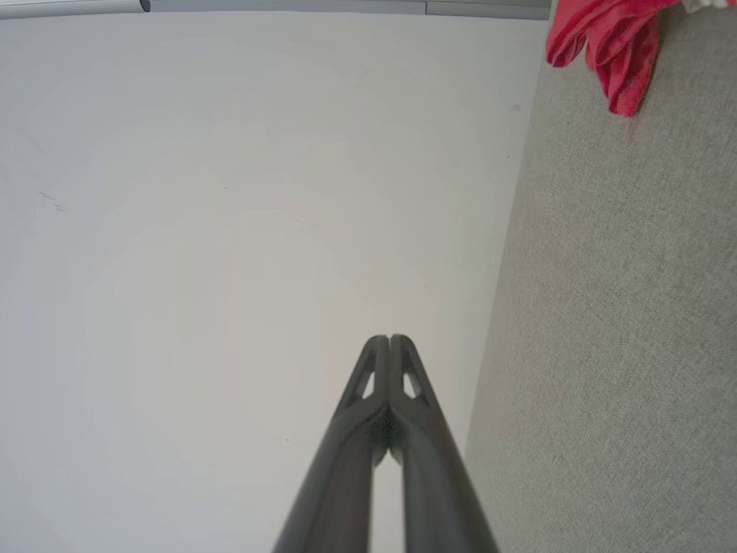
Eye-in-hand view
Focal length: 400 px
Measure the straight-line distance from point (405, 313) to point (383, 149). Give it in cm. 25.0 centimetres
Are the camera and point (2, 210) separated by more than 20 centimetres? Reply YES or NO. YES
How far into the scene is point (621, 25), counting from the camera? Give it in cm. 15.7 centimetres
